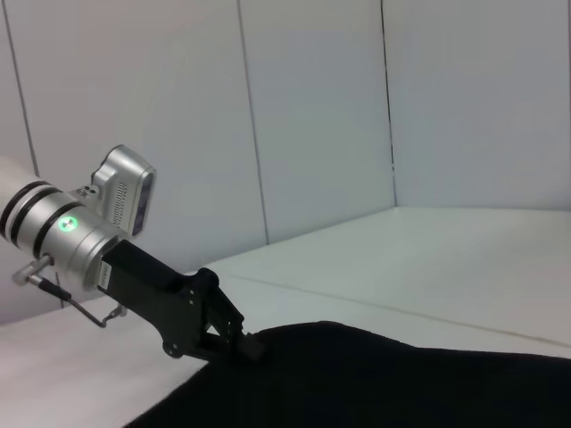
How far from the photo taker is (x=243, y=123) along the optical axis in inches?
41.45

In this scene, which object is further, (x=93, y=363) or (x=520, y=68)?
(x=520, y=68)

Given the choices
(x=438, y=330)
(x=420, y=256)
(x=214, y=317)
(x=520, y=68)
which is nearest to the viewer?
(x=214, y=317)

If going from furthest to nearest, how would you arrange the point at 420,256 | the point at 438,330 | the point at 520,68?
the point at 520,68 > the point at 420,256 > the point at 438,330

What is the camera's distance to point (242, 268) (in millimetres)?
913

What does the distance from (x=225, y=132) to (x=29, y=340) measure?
510mm

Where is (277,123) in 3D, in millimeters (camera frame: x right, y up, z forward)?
(-26, 188, 1104)

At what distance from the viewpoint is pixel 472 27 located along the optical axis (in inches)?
43.68

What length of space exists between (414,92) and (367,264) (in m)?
0.55

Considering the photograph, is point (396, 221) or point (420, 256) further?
point (396, 221)

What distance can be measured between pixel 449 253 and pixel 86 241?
0.58m

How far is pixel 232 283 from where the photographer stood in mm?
831

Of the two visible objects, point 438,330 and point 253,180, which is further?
point 253,180

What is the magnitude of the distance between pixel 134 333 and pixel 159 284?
23.8 centimetres

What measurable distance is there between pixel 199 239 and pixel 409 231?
16.02 inches

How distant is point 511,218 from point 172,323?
815mm

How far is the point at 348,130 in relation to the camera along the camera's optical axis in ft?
4.01

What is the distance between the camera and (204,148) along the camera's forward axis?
100.6 centimetres

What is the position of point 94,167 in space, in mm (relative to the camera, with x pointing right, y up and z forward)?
(-322, 79, 891)

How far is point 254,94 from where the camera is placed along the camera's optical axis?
3.500ft

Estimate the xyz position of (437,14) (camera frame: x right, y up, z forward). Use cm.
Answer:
(31.1, 42.6, 115.7)

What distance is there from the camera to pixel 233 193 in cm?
105.0

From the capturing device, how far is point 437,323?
1.896 ft
